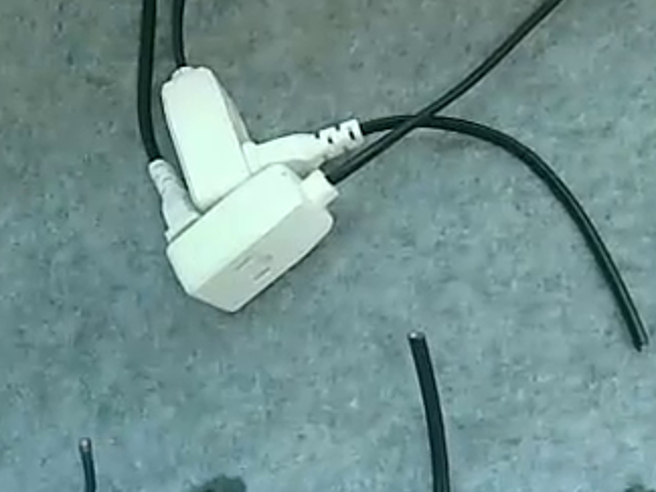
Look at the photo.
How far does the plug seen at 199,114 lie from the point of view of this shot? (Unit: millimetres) Around 294 mm.
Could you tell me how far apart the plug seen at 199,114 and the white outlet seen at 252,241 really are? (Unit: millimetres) I get 44 mm.
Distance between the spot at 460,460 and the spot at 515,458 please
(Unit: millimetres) 16 mm
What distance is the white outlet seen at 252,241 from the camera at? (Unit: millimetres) 288 mm from the camera.
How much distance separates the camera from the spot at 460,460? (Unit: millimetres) I'd say 275 mm.
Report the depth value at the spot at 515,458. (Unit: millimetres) 271 mm, roughly.
